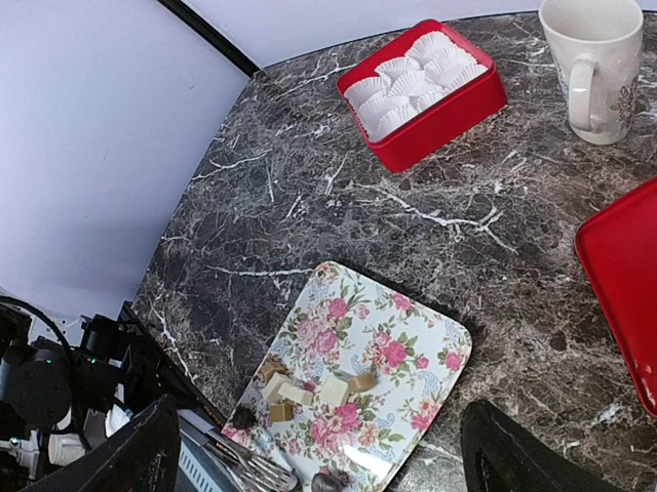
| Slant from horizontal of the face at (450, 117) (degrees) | 89 |
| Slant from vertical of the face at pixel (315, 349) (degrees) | 89 |
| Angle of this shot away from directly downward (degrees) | 45 |
